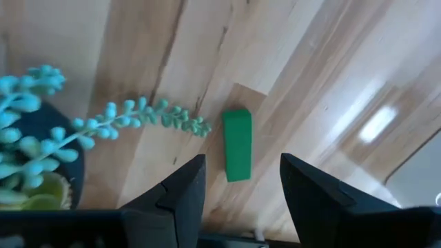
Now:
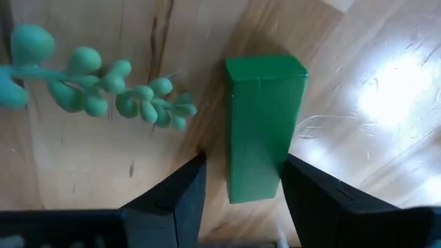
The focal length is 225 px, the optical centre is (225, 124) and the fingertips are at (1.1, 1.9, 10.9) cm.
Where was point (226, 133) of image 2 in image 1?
[223, 140]
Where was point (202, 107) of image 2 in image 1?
[213, 128]
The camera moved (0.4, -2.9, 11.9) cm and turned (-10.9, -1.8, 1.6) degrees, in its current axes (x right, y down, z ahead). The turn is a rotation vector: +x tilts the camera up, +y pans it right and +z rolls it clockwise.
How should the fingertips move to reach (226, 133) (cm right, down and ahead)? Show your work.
Same point in image 1: (223, 140)
Lens distortion: small
Without the rotation = (223, 140) rotated by (10.9, 1.8, -1.6) degrees = (230, 97)
Parallax in y = 97 − 133 = -36 px
Pixels from centre = 97 − 124 = -27 px
Depth = (focal length × move down − pixels from centre × move ahead) ÷ parallax = (225 × (-2.9) − (-27) × 11.9) ÷ (-36) = (-652.5 − (-321.3)) ÷ (-36) = -331.2 ÷ (-36) = 9.2 cm
Right of the camera = (x − centre x) × depth ÷ focal length = (226 − 225) × 9.2 ÷ 225 = 0.0 cm
Down from the camera = (y − centre y) × depth ÷ focal length = (133 − 124) × 9.2 ÷ 225 = 0.4 cm
Offset = (right, down, depth) − fingertips = (0.0, 0.4, 9.2) − (1.1, 1.9, 10.9) = (-1.1, -1.5, -1.7) cm
Between the fingers? no
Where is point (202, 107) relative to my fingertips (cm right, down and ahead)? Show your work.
Same point in image 1: (213, 128)
Lens distortion: small
Without the rotation = (213, 128) rotated by (10.9, 1.8, -1.6) degrees = (219, 85)
Parallax in y = 85 − 107 = -22 px
Pixels from centre = 85 − 124 = -39 px
Depth = (focal length × move down − pixels from centre × move ahead) ÷ parallax = (225 × (-2.9) − (-39) × 11.9) ÷ (-22) = (-652.5 − (-464.1)) ÷ (-22) = -188.4 ÷ (-22) = 8.6 cm
Right of the camera = (x − centre x) × depth ÷ focal length = (202 − 225) × 8.6 ÷ 225 = -0.9 cm
Down from the camera = (y − centre y) × depth ÷ focal length = (107 − 124) × 8.6 ÷ 225 = -0.6 cm
Offset = (right, down, depth) − fingertips = (-0.9, -0.6, 8.6) − (1.1, 1.9, 10.9) = (-2.0, -2.5, -2.3) cm
Between the fingers? no
